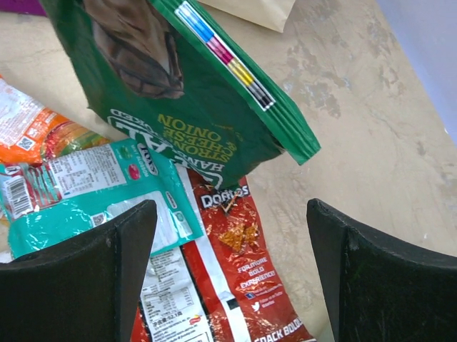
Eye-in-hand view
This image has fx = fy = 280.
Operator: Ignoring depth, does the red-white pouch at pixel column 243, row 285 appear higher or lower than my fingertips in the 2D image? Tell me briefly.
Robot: The red-white pouch at pixel column 243, row 285 is lower in the 2D image.
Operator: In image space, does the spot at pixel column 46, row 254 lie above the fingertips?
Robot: No.
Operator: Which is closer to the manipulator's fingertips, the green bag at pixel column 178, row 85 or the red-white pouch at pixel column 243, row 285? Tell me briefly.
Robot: That's the green bag.
